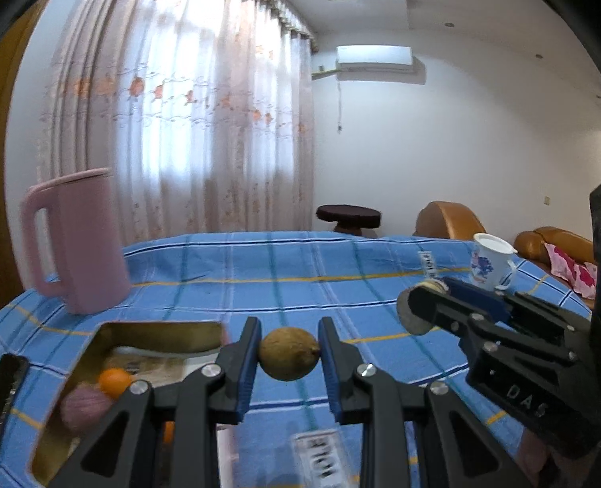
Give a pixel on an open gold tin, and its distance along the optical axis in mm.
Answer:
(159, 329), 210 mm

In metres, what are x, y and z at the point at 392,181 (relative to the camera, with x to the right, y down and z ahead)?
(0.971, -0.672, 2.390)

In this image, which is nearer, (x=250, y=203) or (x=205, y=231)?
(x=205, y=231)

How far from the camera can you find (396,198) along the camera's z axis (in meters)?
2.414

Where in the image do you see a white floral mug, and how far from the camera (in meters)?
(492, 262), 0.368 meters

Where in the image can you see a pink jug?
(77, 242)

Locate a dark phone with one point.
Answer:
(2, 397)

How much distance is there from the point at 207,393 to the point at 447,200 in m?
2.723

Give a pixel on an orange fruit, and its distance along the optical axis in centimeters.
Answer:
(114, 382), 13.5 centimeters

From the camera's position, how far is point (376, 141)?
233.5 centimetres

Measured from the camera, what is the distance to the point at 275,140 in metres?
1.923

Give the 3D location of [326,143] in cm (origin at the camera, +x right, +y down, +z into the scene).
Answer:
(29.4, -110.8, 250.0)

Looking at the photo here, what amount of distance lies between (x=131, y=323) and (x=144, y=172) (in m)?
0.970

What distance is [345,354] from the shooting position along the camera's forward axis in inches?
3.42

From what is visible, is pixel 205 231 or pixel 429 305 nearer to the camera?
pixel 429 305

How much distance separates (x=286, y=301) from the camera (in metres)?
0.347

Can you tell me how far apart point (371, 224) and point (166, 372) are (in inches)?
82.01

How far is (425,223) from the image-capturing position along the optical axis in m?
1.753

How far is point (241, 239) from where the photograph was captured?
1.445 feet

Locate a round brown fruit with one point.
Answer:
(289,354)

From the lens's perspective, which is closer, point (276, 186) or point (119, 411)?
point (119, 411)

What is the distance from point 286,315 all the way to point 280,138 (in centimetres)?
198.6

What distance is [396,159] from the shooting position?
230.9cm
